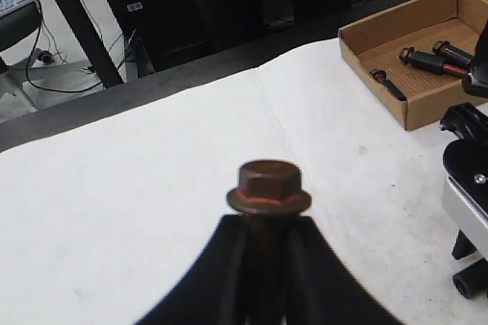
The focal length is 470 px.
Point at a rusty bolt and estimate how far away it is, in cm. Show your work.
Pixel: (269, 189)
Endpoints: (235, 188), (301, 188)
Apparent size = 301 - 235 = 66 px
True size ~ 1.6 cm
Distance = focal length * true size / apparent size = 470 * 1.6 / 66 = 11.4 cm
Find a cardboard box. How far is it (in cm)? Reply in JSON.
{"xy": [453, 13], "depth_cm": 56.6}
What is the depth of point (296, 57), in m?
0.583
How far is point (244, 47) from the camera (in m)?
0.633
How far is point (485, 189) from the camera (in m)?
0.212
